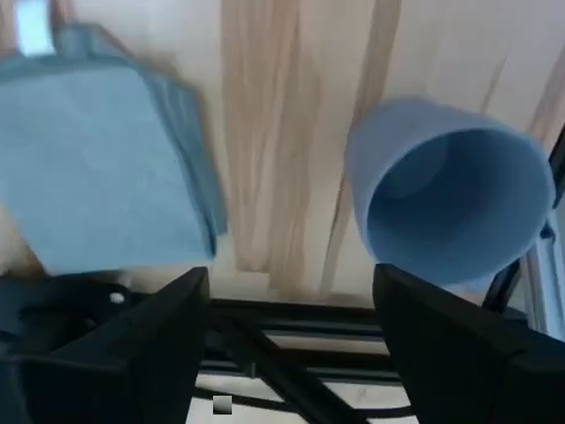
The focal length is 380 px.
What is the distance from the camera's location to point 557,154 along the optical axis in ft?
0.93

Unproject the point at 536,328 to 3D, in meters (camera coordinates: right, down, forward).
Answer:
(0.173, 0.080, 0.272)

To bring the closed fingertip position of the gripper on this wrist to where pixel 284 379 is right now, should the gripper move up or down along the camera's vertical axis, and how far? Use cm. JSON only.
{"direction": "down", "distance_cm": 9.9}

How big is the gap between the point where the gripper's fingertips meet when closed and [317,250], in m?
0.21

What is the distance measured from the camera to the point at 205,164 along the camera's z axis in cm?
26.4

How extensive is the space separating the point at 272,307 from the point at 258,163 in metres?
0.13

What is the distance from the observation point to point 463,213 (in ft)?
0.80

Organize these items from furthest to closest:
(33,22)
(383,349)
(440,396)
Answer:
(383,349) > (33,22) > (440,396)

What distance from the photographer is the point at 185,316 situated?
8.0 centimetres

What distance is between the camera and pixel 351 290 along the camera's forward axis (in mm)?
336

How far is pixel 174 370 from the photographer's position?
2.93 inches

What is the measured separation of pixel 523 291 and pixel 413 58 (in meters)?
0.18

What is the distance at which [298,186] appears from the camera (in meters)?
0.29

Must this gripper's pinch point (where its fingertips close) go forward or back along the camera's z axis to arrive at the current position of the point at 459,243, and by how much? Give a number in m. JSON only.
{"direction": "forward", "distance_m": 0.117}

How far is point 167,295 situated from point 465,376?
6.1 centimetres

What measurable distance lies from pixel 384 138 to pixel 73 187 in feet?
0.67

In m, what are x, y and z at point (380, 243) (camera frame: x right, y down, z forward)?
(0.055, 0.018, 0.219)

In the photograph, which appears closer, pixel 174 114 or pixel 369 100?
pixel 174 114

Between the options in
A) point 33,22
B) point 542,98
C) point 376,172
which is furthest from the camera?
point 542,98

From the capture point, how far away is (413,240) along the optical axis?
9.35 inches

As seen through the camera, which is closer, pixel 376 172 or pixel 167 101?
pixel 376 172

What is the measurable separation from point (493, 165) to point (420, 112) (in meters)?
0.06

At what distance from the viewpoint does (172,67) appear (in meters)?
0.24

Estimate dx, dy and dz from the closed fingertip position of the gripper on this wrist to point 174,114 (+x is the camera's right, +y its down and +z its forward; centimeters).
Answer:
(-6.9, -8.1, 12.5)

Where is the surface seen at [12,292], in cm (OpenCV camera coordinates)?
(-21.8, 6.5, 28.9)

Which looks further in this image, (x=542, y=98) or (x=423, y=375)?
(x=542, y=98)

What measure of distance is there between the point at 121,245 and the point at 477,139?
0.25 meters
